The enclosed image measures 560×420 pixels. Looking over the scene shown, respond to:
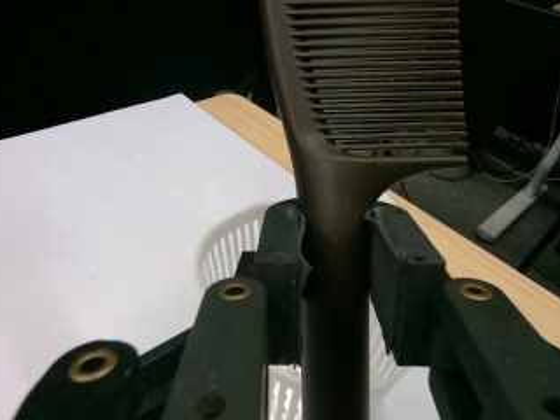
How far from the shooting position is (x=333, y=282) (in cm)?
9.4

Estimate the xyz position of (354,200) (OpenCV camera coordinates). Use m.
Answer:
(0.018, -0.002, 0.093)

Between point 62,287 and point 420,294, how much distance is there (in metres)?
0.317

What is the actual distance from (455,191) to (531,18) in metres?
0.842

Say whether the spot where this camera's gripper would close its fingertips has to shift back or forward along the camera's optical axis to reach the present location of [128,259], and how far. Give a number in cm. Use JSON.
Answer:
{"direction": "forward", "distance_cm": 22.5}

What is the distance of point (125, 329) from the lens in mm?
289

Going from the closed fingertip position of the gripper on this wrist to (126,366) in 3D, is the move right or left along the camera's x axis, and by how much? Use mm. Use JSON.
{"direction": "left", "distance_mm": 38}

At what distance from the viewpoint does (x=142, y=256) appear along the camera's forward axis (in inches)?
13.42

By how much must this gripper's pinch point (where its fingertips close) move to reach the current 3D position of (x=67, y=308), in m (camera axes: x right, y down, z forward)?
(-0.177, 0.069, 0.187)

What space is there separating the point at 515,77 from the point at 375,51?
1482mm

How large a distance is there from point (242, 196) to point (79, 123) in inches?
9.69

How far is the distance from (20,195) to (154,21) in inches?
27.91

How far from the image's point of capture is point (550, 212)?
142.4 cm

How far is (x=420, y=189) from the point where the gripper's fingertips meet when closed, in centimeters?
150.7

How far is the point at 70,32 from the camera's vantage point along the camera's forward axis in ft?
2.633

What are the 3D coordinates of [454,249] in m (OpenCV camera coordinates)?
(0.185, 0.042, 0.393)

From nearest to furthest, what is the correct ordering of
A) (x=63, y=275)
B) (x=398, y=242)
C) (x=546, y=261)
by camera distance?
(x=398, y=242), (x=63, y=275), (x=546, y=261)

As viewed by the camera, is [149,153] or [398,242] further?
[149,153]

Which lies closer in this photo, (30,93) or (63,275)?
(63,275)

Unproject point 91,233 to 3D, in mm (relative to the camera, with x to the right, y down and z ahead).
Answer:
(-171, 22, 357)

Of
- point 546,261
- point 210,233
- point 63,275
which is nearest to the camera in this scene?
point 210,233

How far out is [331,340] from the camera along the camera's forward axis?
0.313 ft

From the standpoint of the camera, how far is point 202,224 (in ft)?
1.228

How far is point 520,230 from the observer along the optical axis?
1.343m

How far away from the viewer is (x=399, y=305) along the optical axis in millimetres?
73

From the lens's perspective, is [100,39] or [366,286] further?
[100,39]
